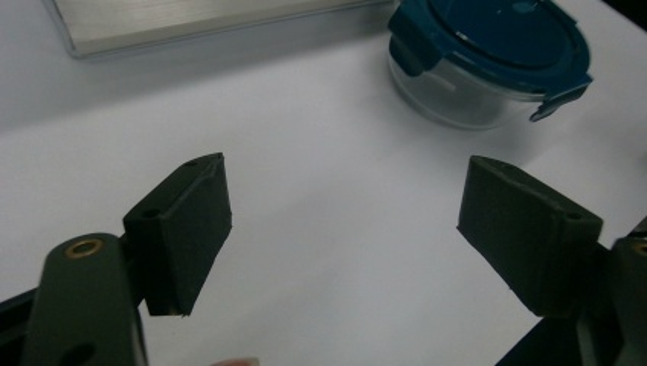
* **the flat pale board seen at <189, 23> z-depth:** 9.8 in
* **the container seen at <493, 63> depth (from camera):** 8.3 in
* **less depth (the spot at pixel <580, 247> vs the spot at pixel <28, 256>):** the spot at pixel <580, 247>
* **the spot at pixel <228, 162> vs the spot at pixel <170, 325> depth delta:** 2.1 in
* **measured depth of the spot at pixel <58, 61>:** 8.7 in
